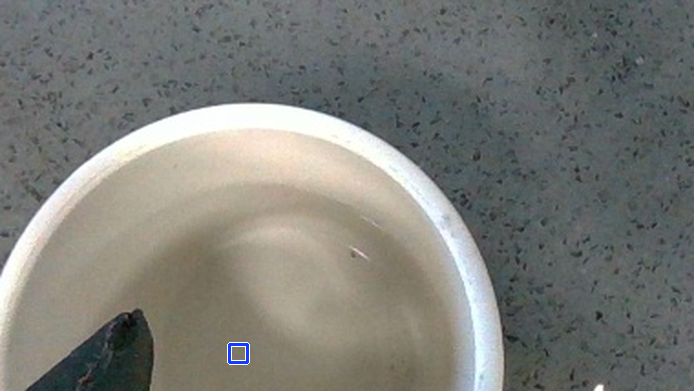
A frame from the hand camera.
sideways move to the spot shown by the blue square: Left 2 in.
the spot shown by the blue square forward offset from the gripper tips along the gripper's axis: 3 in.
